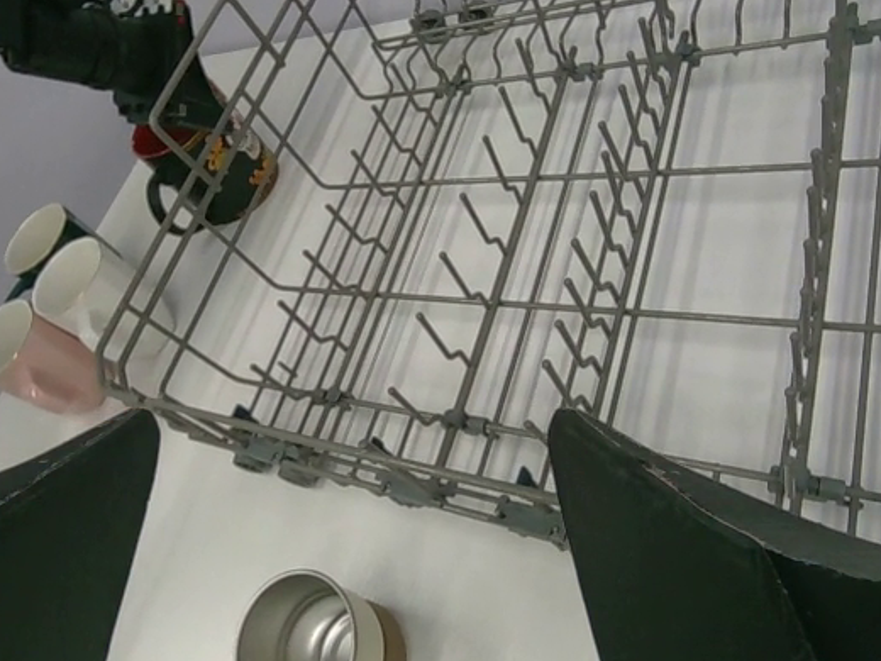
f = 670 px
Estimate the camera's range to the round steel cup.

40.8 centimetres

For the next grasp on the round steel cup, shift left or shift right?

left

